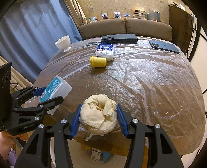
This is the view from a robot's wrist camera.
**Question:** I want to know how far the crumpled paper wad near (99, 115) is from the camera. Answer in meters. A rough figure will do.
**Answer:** 0.09m

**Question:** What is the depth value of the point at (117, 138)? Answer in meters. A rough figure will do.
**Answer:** 0.11m

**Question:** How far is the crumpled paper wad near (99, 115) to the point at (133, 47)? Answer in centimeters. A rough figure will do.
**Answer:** 26cm

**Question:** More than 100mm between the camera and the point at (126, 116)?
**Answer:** no

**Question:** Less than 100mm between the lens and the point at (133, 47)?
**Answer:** no

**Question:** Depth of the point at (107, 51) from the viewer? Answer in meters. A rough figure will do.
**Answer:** 0.21m

